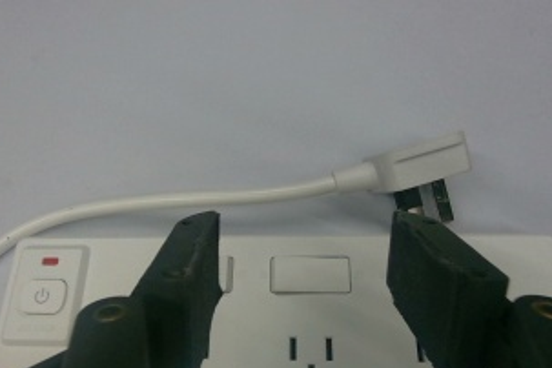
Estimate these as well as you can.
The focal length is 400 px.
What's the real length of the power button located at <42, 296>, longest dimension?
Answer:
1.8 cm
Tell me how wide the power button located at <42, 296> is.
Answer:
1.2 cm
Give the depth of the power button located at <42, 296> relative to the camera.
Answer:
14.9 cm
